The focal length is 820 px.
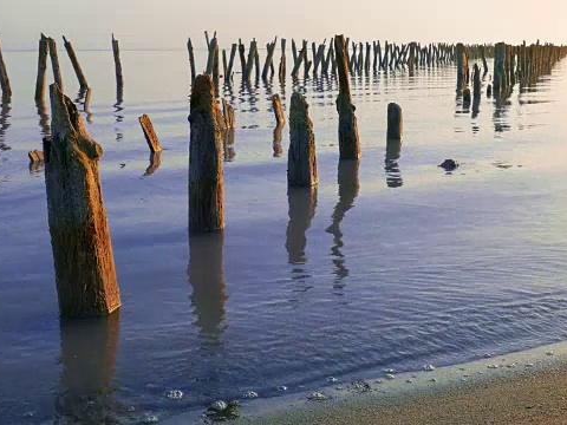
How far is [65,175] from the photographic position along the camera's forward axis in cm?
514

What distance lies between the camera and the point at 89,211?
520 centimetres

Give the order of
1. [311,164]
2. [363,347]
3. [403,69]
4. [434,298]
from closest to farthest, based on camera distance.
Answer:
[363,347] → [434,298] → [311,164] → [403,69]

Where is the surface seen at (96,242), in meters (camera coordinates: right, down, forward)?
(-1.20, 0.19, 5.24)

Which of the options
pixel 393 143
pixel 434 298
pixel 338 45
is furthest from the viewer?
pixel 393 143

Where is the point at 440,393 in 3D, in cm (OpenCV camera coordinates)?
(78, 90, 408)

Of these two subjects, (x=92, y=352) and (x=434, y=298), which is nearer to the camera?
(x=92, y=352)

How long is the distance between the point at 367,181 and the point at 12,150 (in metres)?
7.33

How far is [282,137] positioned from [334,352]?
1253 cm

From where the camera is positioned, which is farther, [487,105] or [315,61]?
[315,61]

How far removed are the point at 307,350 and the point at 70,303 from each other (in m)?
1.66

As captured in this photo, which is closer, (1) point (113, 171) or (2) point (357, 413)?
(2) point (357, 413)

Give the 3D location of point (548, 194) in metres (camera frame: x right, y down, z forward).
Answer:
(3.18, -0.22, 9.89)

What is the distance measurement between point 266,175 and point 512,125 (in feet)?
28.0

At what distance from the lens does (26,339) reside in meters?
5.12

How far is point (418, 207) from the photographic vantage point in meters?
9.31

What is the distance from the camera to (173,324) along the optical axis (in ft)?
17.7

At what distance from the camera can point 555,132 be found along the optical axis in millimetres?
16803

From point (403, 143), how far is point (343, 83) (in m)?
3.64

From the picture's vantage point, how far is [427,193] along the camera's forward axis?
1026 cm

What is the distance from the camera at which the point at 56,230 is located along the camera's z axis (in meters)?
5.22

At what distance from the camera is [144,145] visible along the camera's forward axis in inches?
620

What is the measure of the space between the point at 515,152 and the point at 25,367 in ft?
35.7
